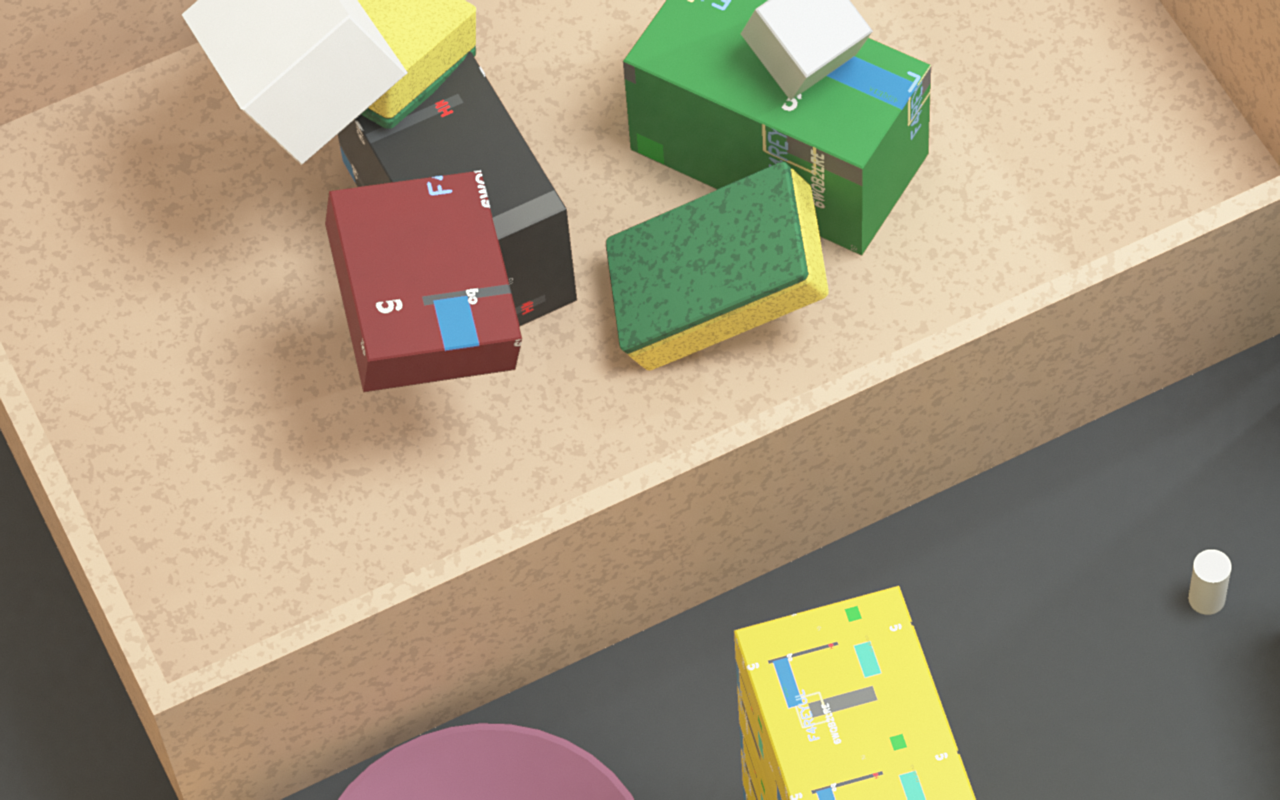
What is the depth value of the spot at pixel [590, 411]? That's 1.74 metres.
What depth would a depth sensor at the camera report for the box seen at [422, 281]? Somewhere near 1.65 metres.
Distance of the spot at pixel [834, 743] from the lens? Its depth is about 1.43 metres.
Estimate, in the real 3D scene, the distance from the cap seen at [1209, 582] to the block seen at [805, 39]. approx 0.30 metres
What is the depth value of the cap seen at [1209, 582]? Looks like 1.65 metres.
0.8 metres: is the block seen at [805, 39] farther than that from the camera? yes
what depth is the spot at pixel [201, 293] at Around 1.78 metres.
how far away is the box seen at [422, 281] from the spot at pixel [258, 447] 0.14 metres
